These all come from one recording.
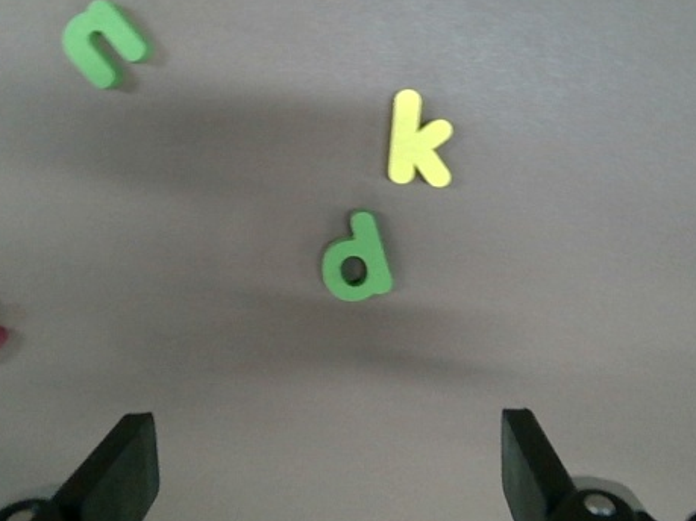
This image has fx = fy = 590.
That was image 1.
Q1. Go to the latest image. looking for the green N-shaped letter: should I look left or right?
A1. Left

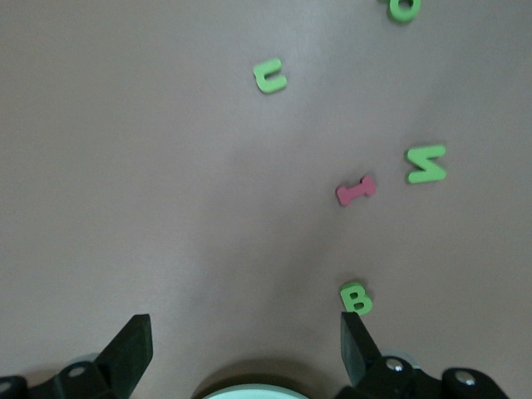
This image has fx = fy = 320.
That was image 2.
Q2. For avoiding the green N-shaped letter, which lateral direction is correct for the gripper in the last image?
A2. Left

